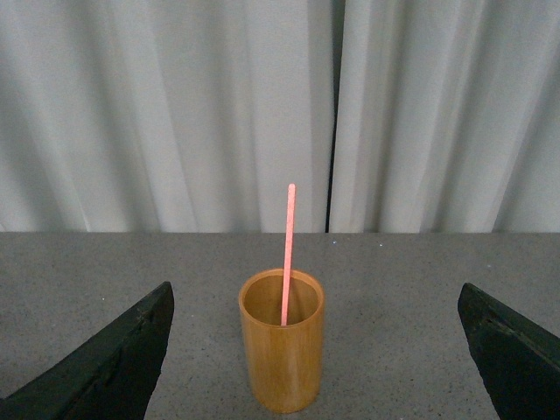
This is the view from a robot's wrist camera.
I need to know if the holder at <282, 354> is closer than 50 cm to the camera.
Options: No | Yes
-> Yes
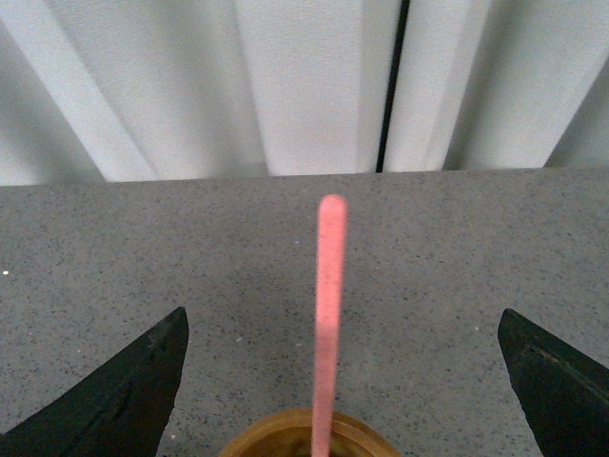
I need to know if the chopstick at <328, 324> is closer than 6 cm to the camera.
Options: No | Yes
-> No
